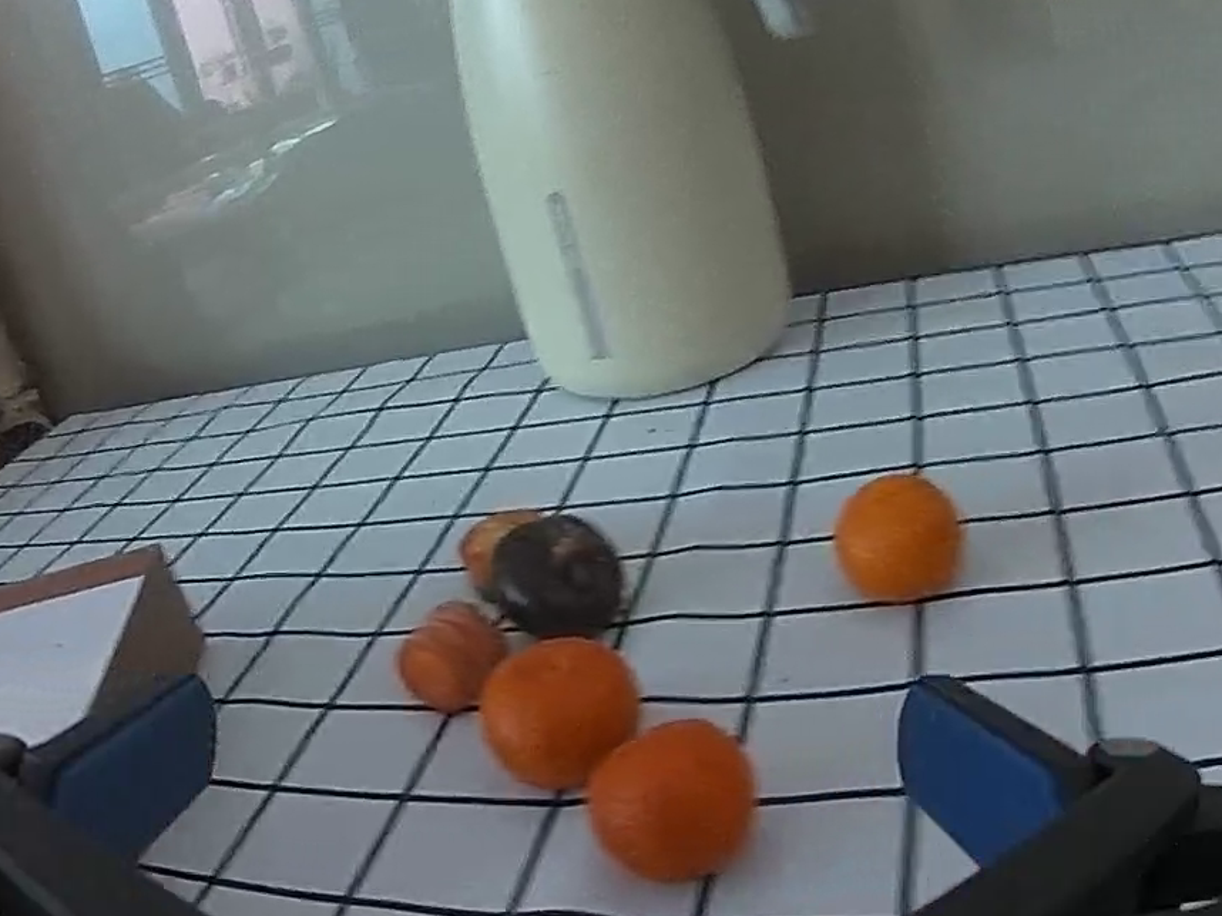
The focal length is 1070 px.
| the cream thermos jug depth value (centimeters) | 43 |
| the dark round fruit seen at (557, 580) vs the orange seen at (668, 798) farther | dark round fruit |
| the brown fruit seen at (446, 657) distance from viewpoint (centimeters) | 31 |
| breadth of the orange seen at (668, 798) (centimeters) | 4 |
